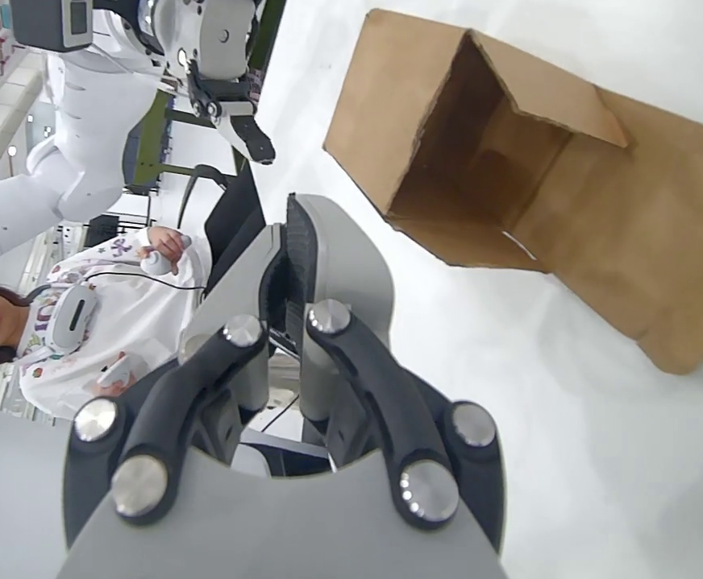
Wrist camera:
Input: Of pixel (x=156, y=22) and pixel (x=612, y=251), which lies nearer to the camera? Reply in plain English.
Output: Pixel (x=612, y=251) sits closer.
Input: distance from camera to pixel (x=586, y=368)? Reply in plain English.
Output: It's 18.5 cm away.
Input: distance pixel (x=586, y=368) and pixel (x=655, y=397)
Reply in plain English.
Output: Best guess: 2.8 cm.
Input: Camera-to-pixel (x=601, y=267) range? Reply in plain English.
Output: Maybe 17.5 cm.
